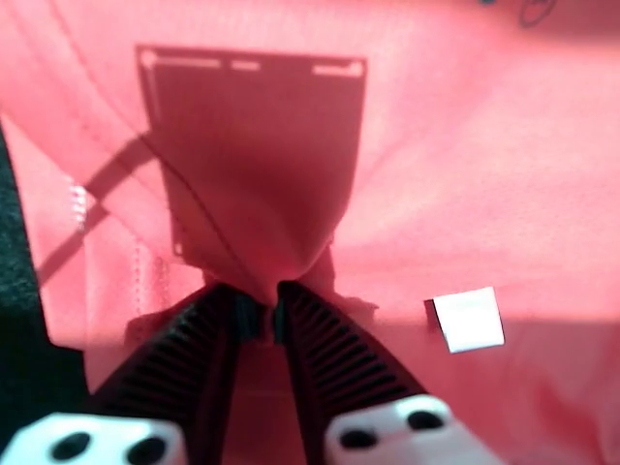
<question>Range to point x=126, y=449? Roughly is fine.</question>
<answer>68 mm</answer>
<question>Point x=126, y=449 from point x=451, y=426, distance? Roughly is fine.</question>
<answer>52 mm</answer>
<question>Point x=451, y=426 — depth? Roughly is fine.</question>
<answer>74 mm</answer>
